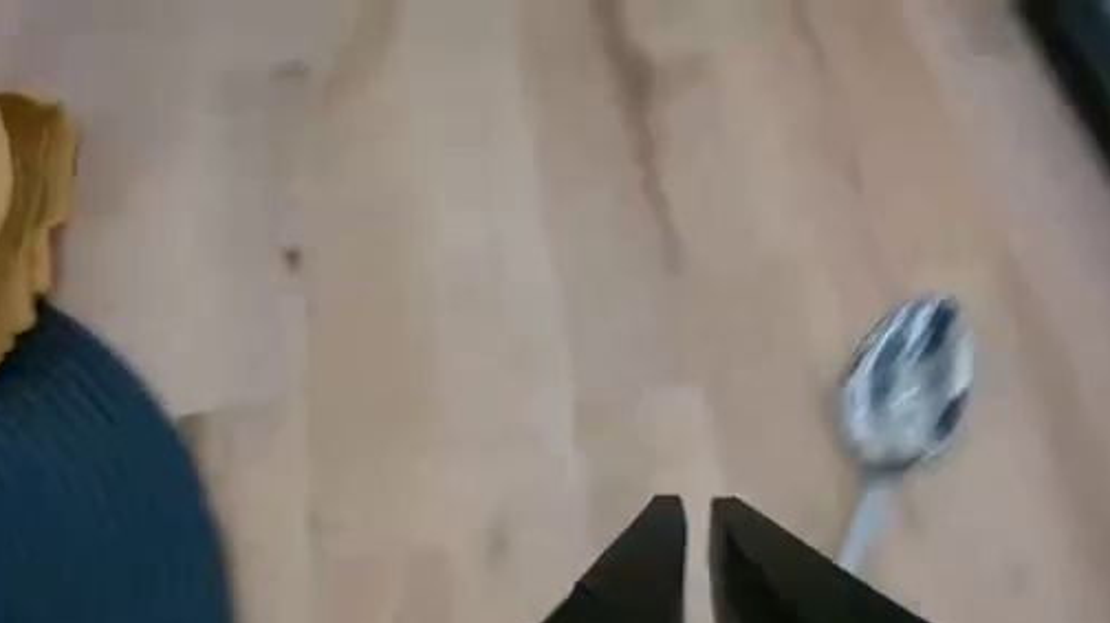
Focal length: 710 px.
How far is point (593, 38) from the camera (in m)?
0.309
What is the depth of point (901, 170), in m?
0.281
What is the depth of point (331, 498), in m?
0.221
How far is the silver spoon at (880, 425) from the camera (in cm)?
22.4
